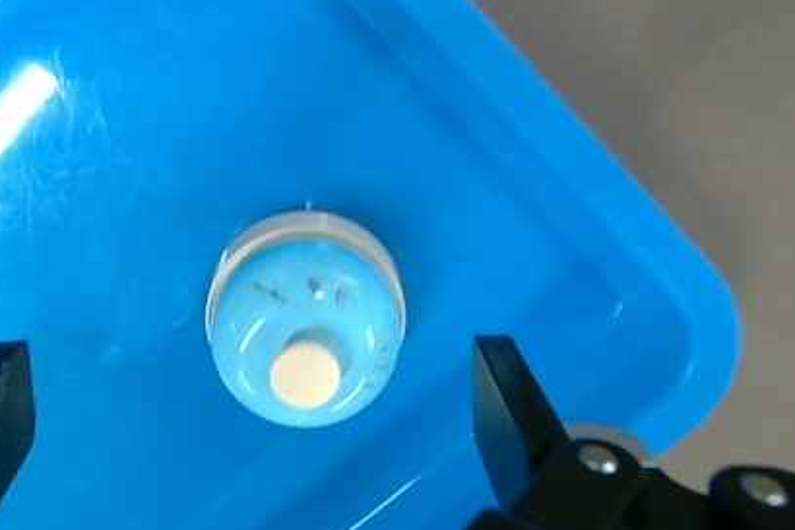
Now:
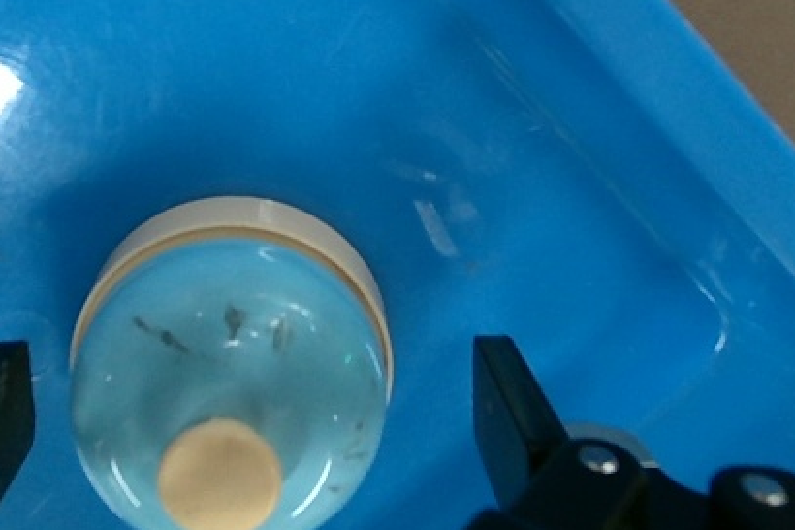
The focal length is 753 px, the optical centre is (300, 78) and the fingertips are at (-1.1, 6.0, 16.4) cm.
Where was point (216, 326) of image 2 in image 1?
[303, 289]
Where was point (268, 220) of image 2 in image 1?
[326, 225]
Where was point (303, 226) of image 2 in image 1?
[346, 227]
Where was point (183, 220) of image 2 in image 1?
[276, 225]
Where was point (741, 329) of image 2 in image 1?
[626, 298]
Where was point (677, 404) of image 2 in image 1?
[589, 347]
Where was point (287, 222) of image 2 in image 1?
[337, 226]
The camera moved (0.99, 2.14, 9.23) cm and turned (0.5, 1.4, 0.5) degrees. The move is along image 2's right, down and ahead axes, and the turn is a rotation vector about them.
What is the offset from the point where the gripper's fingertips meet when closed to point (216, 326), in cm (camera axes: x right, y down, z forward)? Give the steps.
Match in image 1: (303, 289)
Lens distortion: small
Without the rotation = (303, 289) rotated by (-0.5, -1.4, -0.5) degrees = (286, 296)
Shift in x = 286 − 216 = 70 px
Pixels from centre = 286 − 300 = -14 px
Depth = (focal length × move right − pixels from centre × move ahead) ÷ shift = (753 × 0.99 − (-14) × 9.23) ÷ 70 = (745.47 − (-129.22)) ÷ 70 = 874.69 ÷ 70 = 12.5 cm
Right of the camera = (x − centre x) × depth ÷ focal length = (216 − 300) × 12.5 ÷ 753 = -1.4 cm
Down from the camera = (y − centre y) × depth ÷ focal length = (326 − 78) × 12.5 ÷ 753 = 4.1 cm
Offset = (right, down, depth) − fingertips = (-1.4, 4.1, 12.5) − (-1.1, 6.0, 16.4) = (-0.3, -1.9, -3.9) cm
Between the fingers? no
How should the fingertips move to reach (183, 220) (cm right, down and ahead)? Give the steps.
Match in image 1: (276, 225)
Lens distortion: small
Without the rotation = (276, 225) rotated by (-0.5, -1.4, -0.5) degrees = (259, 232)
Shift in x = 259 − 183 = 76 px
Pixels from centre = 259 − 300 = -41 px
Depth = (focal length × move right − pixels from centre × move ahead) ÷ shift = (753 × 0.99 − (-41) × 9.23) ÷ 76 = (745.47 − (-378.43)) ÷ 76 = 1123.9 ÷ 76 = 14.8 cm
Right of the camera = (x − centre x) × depth ÷ focal length = (183 − 300) × 14.8 ÷ 753 = -2.3 cm
Down from the camera = (y − centre y) × depth ÷ focal length = (220 − 78) × 14.8 ÷ 753 = 2.8 cm
Offset = (right, down, depth) − fingertips = (-2.3, 2.8, 14.8) − (-1.1, 6.0, 16.4) = (-1.2, -3.2, -1.6) cm
Between the fingers? no
